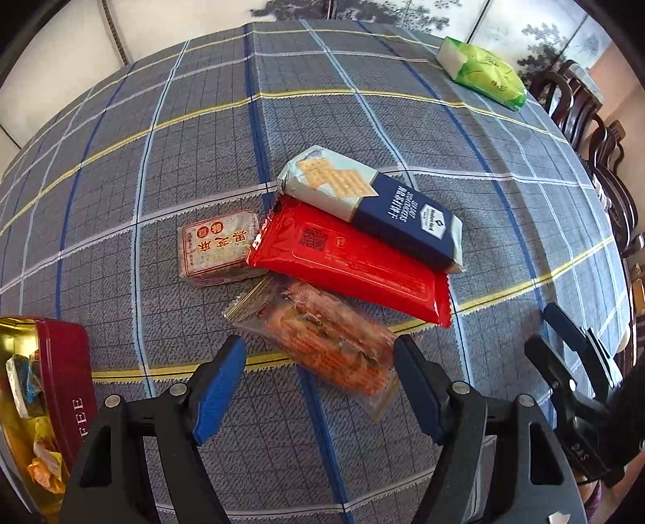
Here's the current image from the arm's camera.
### Which of the spot at column 165, row 273 and the spot at column 231, row 105 is at the front, depth-wise?
That would be the spot at column 165, row 273.

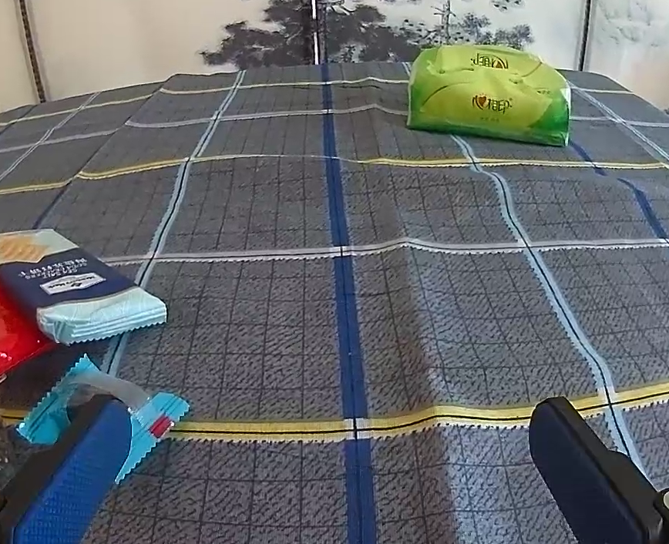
### Which of the spot at column 431, row 200 and the spot at column 378, row 447 is at the front, depth-wise?
That would be the spot at column 378, row 447.

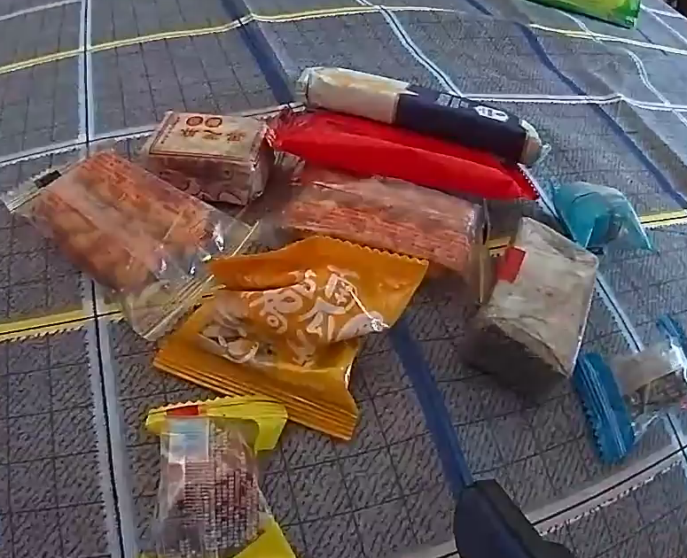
### Which of the spot at column 145, row 547 and the spot at column 463, row 74 is at the front, depth-wise?
That would be the spot at column 145, row 547.

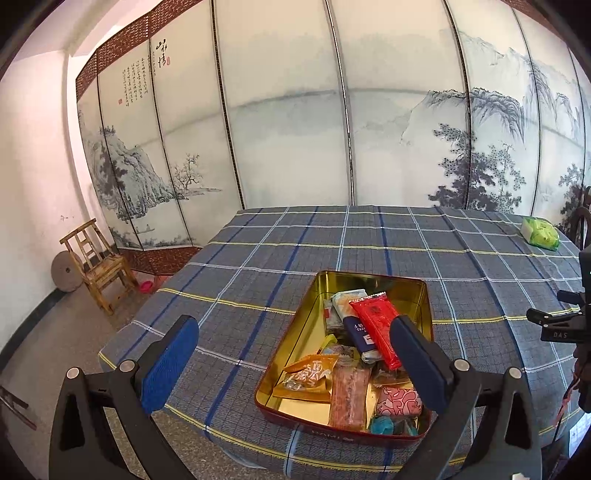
### Which of the spot at column 203, row 260 and the spot at column 407, row 195 is at the front, depth-wise?
That would be the spot at column 203, row 260.

